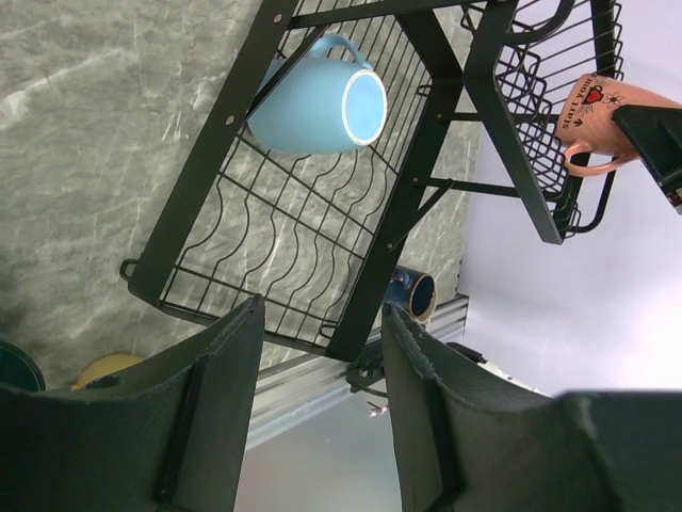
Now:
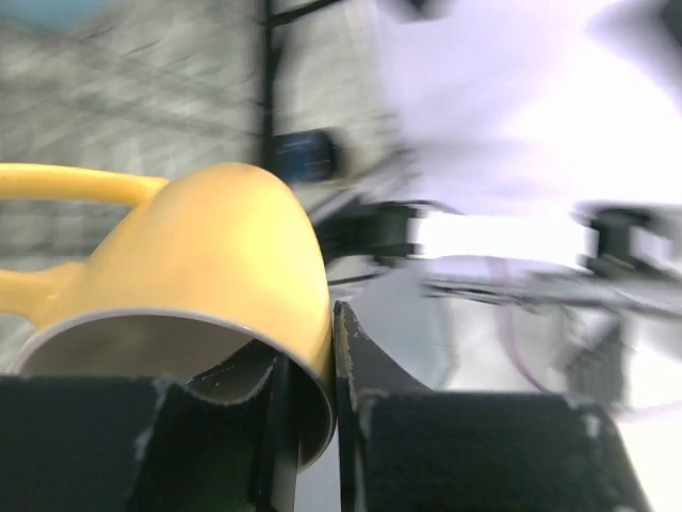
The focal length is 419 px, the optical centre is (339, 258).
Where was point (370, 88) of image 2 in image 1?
[462, 237]
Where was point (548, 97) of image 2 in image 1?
[615, 309]
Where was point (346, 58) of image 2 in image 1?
[454, 209]
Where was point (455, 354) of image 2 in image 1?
hidden
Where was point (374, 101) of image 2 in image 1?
[461, 249]
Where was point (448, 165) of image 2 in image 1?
[503, 326]
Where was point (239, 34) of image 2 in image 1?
[388, 175]
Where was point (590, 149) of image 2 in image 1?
[640, 368]
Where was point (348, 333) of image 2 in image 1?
on the gripper
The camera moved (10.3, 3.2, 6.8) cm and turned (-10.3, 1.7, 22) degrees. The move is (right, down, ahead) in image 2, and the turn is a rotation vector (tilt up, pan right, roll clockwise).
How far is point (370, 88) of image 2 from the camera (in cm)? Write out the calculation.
Same point in image 1: (462, 237)
Lens distortion: small
Without the rotation = (462, 237) rotated by (10.3, -1.7, -22) degrees = (421, 118)
Shift in x = 421 - 370 = 51 px
Pixels from centre = 421 - 339 = 82 px
Depth = (focal length × move right - pixels from centre × move ahead) / shift = (419 × 10.3 - 82 × 6.8) / 51 = (4315.7 - 557.6) / 51 = 3758.1 / 51 = 73.7 cm
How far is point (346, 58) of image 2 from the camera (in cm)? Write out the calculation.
Same point in image 1: (454, 209)
Lens distortion: small
Without the rotation = (454, 209) rotated by (10.3, -1.7, -22) degrees = (404, 93)
Shift in x = 404 - 346 = 58 px
Pixels from centre = 404 - 339 = 65 px
Depth = (focal length × move right - pixels from centre × move ahead) / shift = (419 × 10.3 - 65 × 6.8) / 58 = (4315.7 - 442) / 58 = 3873.7 / 58 = 66.8 cm
